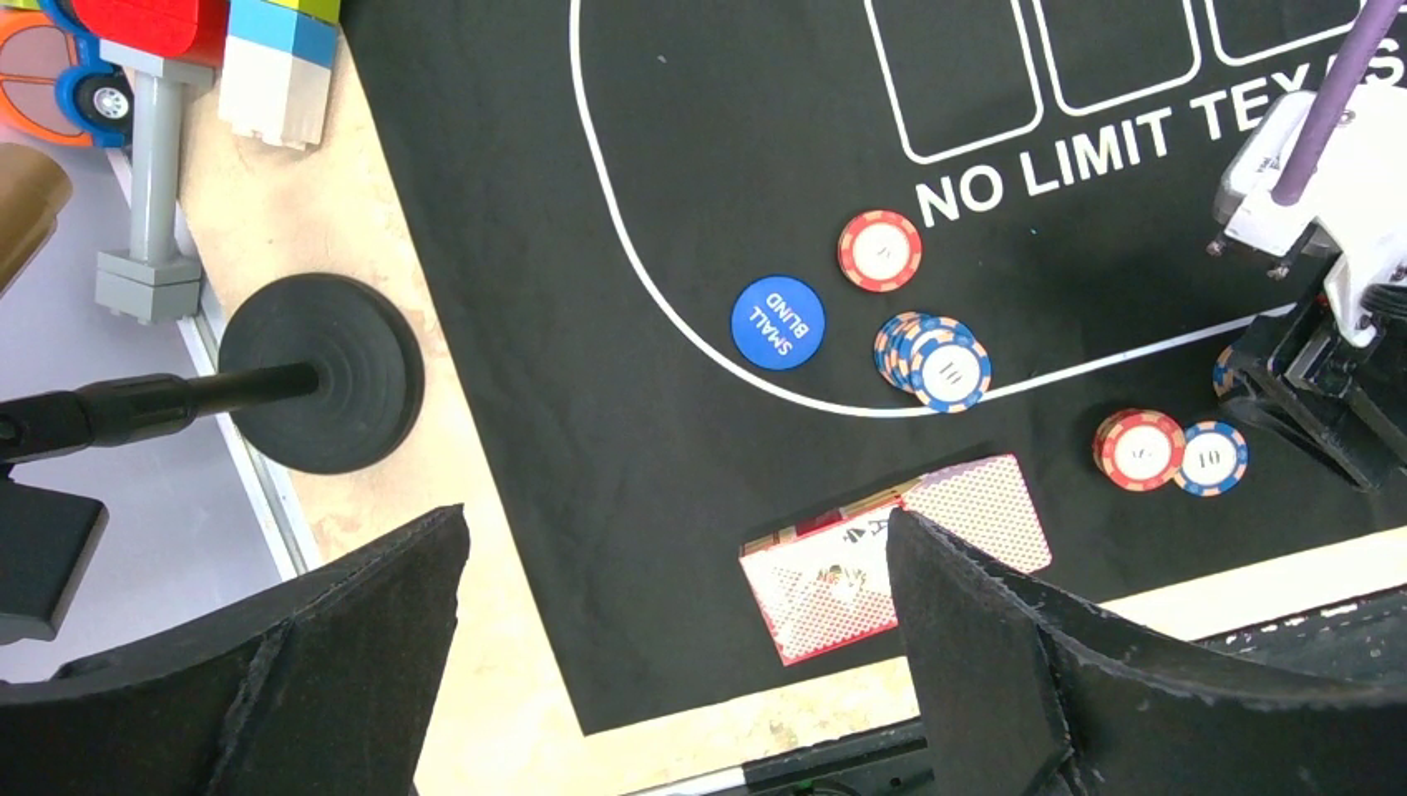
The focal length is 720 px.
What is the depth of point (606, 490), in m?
0.395
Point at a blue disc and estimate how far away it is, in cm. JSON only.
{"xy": [778, 314], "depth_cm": 37.3}
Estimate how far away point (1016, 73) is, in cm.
35.4
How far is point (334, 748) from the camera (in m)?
0.093
